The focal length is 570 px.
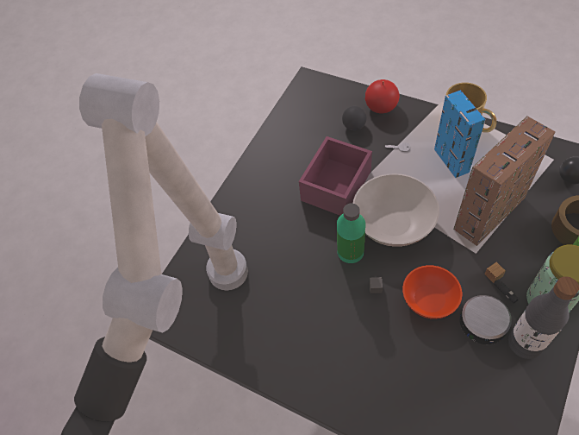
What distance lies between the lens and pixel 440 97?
7.444ft

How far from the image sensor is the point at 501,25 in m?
2.46

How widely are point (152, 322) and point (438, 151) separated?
2.828 feet

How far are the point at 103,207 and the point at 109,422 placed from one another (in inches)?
61.34

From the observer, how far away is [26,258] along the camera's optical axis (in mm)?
2008

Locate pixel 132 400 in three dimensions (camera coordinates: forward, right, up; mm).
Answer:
(1699, -476, -553)

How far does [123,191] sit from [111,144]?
0.177 ft

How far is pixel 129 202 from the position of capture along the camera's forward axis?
61.8 cm

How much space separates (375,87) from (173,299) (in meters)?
0.85

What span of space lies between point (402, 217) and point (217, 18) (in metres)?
1.83

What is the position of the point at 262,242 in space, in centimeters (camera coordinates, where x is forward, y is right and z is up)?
(119.3, -5.7, -5.4)

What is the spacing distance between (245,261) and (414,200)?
0.38 metres

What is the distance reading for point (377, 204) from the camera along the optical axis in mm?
1211

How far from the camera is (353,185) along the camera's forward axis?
1171mm

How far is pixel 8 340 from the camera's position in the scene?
1.84 m

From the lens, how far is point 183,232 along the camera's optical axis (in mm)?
2015

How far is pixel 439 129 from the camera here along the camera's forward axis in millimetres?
1228

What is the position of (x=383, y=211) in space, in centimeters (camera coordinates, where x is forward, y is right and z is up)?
(120.7, 19.9, 1.4)
